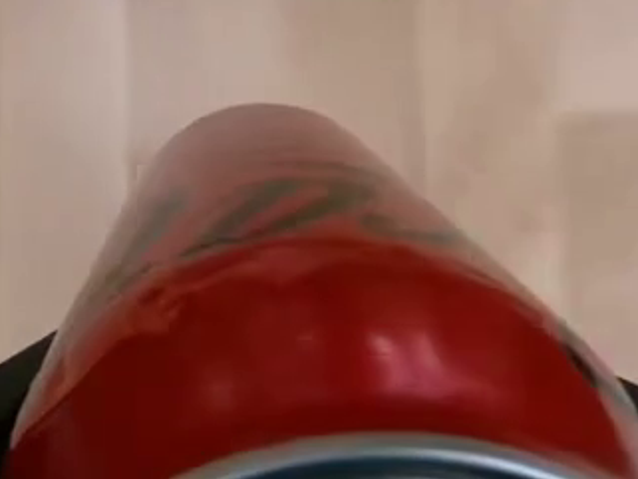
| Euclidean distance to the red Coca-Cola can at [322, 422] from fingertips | 5.4 cm |
